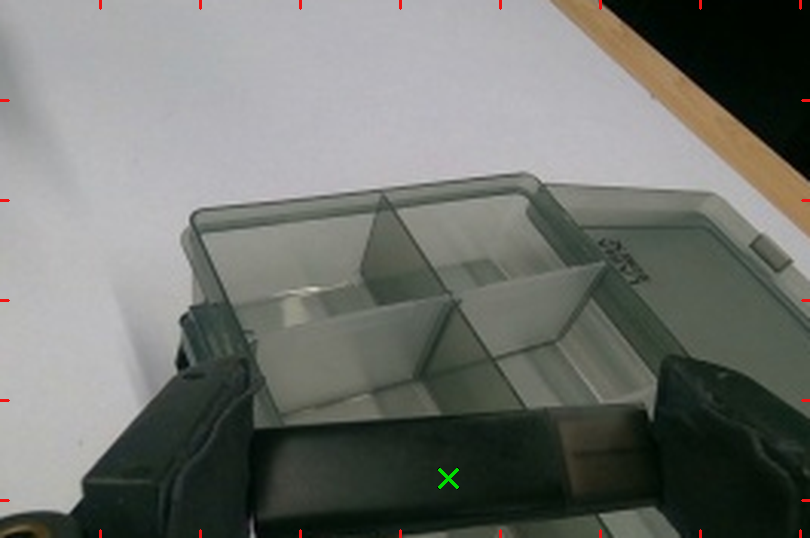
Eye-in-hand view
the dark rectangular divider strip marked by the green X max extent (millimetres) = 52
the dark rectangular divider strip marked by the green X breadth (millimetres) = 14
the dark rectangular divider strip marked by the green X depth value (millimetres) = 84
